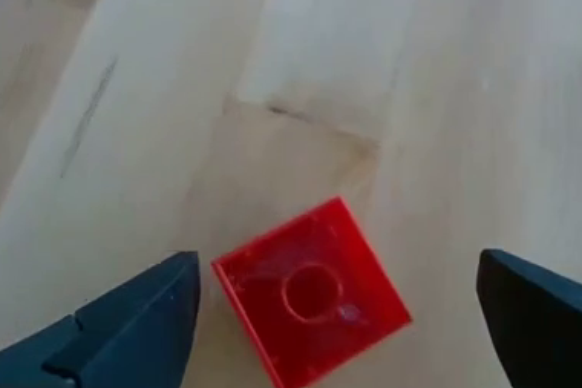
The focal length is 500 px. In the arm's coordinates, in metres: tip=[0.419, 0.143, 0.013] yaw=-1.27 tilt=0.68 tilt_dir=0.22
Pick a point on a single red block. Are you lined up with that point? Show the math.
Single red block: pixel (311, 298)
Where the gripper would land if lowered straight down: (354, 278)
Gap right in the image ≈ -0.009 m
Gap up in the image ≈ -0.005 m
Image right, in the arm's axes = (cos(yaw), sin(yaw)) = (cos(-1.27), sin(-1.27)) = (0.296, -0.955)
Image up, in the arm's axes = (-sin(yaw), cos(yaw)) = (0.955, 0.296)
Move = gap right × image right + gap up × image up = -0.009 × (0.296, -0.955) + (-0.005) × (0.955, 0.296) = (-0.007, 0.007) m
New position = tip + move = (0.419, 0.143) + (-0.007, 0.007) = (0.412, 0.150) m
Distance to move = √((-0.007)² + 0.007²) = 0.010 m
Lined up (within 0.02 m)? 0.010 < 0.02, so yes
